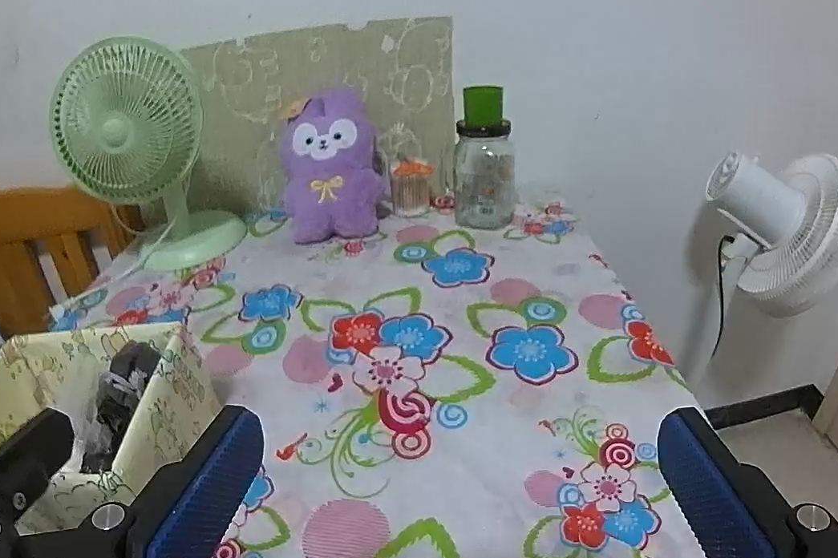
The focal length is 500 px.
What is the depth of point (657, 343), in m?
0.441
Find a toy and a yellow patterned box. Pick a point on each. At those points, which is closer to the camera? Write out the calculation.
Toy: pixel (335, 192), depth ≈ 63.0 cm
Yellow patterned box: pixel (180, 383), depth ≈ 29.1 cm
Comparison: 29.1 < 63.0
Closer to the camera: yellow patterned box
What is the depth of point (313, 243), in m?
0.650
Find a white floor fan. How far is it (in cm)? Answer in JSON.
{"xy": [803, 220], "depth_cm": 63.0}
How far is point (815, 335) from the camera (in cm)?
105.4
